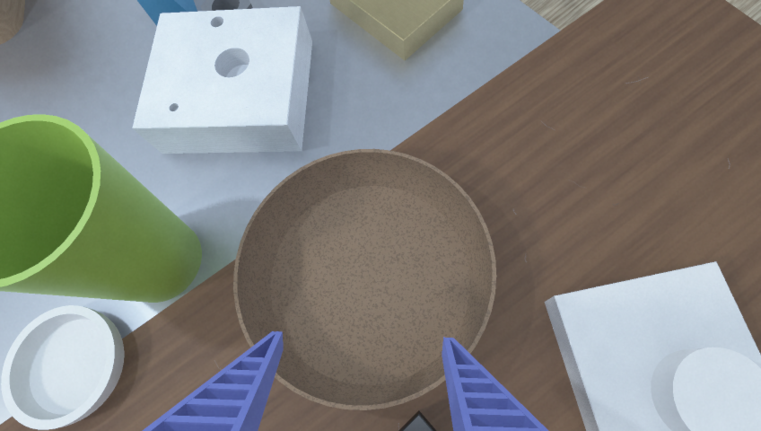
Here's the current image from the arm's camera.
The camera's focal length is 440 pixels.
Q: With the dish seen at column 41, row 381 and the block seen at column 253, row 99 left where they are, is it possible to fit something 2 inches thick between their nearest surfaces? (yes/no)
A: Yes
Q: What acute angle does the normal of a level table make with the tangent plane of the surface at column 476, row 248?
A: 18°
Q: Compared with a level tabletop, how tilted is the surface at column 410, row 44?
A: 90°
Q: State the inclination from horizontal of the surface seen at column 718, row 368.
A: 0°
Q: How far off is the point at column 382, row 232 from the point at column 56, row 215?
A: 7 inches
